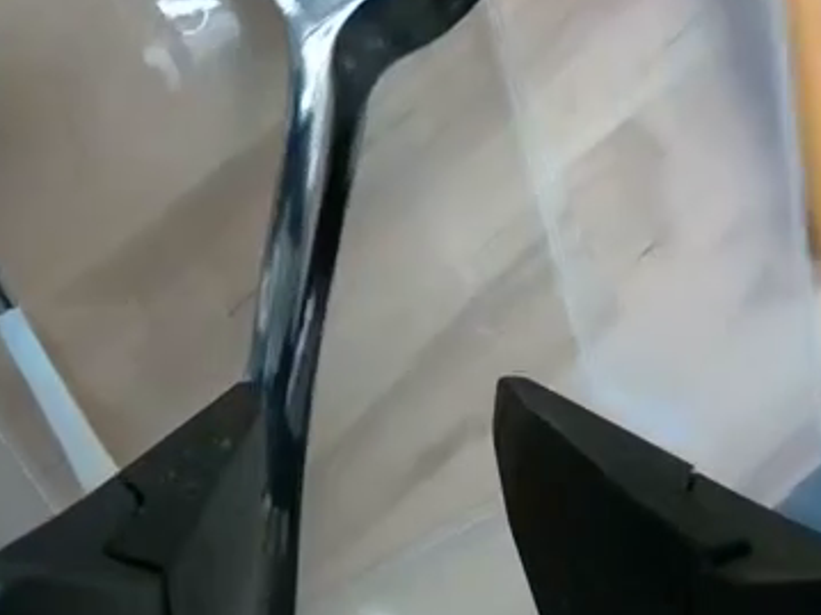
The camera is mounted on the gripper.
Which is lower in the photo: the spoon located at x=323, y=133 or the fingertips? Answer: the fingertips
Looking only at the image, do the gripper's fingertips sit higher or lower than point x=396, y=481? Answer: higher
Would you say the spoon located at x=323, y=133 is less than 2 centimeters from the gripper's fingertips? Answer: no
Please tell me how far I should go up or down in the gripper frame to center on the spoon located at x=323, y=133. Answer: up 3.5 centimeters
